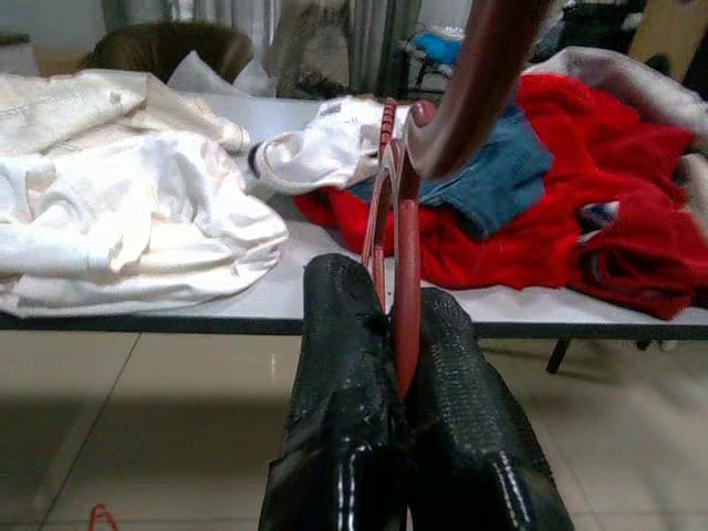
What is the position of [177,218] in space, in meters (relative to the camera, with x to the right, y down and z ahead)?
(-0.147, -0.035, 0.375)

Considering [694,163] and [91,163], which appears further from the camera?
[694,163]

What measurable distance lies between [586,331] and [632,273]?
2.60 inches

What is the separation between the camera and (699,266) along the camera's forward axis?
0.344 m

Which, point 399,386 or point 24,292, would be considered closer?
point 399,386

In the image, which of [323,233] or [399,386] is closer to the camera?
[399,386]

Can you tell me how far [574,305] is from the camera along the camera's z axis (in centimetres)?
35.5

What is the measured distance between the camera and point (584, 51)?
1.671 ft

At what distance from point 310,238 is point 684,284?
30.2 centimetres

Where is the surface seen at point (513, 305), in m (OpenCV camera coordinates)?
(0.125, 0.035, 0.349)

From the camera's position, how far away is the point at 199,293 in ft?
1.026

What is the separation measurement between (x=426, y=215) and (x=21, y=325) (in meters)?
0.296

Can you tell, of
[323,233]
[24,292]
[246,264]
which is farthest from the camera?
[323,233]

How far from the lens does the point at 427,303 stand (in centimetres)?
7.8

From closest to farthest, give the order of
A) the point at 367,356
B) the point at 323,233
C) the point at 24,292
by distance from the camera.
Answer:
the point at 367,356, the point at 24,292, the point at 323,233

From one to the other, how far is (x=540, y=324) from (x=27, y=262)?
34.9 centimetres

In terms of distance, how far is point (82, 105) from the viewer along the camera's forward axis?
0.483 m

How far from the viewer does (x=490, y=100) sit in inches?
2.07

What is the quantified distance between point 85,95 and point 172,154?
0.704 feet

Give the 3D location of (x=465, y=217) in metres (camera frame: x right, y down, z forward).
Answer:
(0.088, -0.034, 0.351)

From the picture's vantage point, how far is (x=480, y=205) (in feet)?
1.111

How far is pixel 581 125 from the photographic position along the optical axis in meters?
0.471

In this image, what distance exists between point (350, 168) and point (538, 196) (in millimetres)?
162
